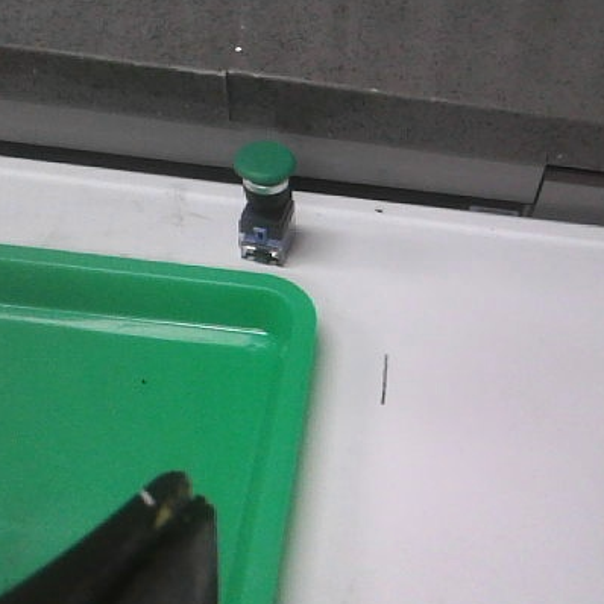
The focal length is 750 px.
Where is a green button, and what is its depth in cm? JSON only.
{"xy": [263, 163], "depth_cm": 46.7}
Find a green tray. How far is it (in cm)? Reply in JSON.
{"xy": [76, 375], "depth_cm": 43.2}
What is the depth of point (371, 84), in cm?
50.3
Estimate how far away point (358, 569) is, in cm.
37.9
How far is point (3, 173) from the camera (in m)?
0.539
